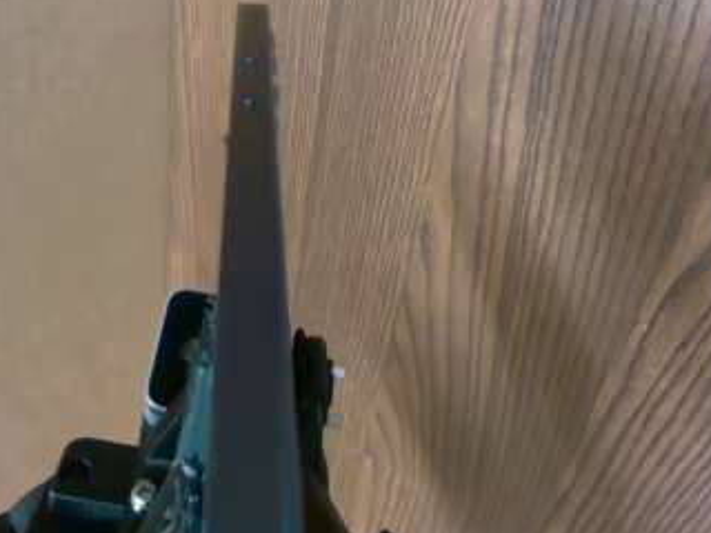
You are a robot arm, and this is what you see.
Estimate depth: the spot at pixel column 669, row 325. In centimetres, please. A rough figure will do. It's about 32 cm away.
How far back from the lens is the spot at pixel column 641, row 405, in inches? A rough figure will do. Roughly 13 in.
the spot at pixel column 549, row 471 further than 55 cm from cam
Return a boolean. False
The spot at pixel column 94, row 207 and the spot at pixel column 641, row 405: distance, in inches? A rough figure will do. That's roughly 16 in.
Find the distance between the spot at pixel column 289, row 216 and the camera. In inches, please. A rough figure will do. That's 19 in.
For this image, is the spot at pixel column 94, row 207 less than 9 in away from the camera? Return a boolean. False
